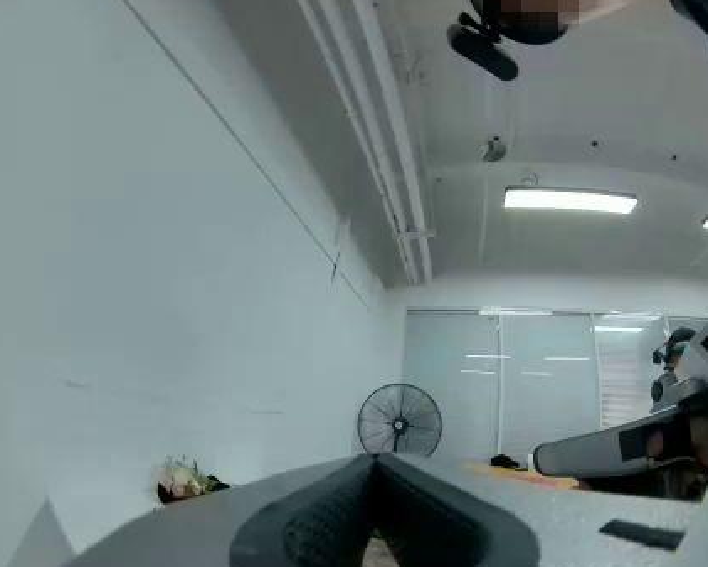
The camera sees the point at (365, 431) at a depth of 2.30 metres.
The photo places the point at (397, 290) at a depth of 3.15 metres.
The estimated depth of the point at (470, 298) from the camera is 2.78 metres.
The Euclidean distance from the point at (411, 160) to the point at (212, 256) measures 1.40 metres.
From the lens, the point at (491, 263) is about 2.91 metres away.
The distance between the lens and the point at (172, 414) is 0.69 metres.
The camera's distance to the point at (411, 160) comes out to 1.69 metres.
